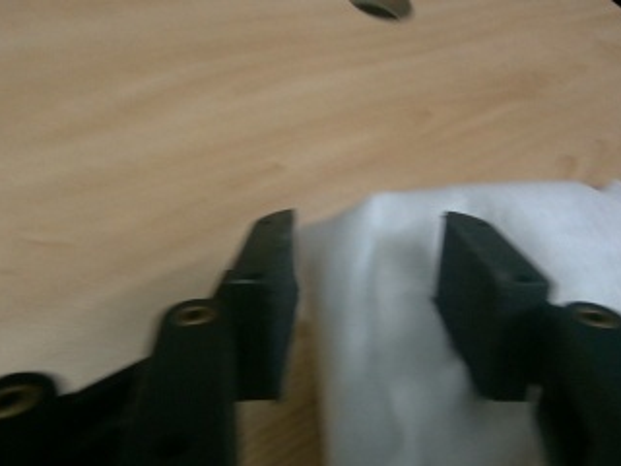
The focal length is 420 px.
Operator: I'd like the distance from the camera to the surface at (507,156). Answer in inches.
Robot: Its depth is about 9.1 inches.
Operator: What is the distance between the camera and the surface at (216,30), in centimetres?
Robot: The surface at (216,30) sits about 23.9 centimetres away.
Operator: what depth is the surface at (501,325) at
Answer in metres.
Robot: It's about 0.074 metres away.
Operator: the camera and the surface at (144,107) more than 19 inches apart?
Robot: No
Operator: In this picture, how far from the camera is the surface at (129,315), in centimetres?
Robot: Around 14.8 centimetres.
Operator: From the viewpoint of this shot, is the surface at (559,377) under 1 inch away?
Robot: No
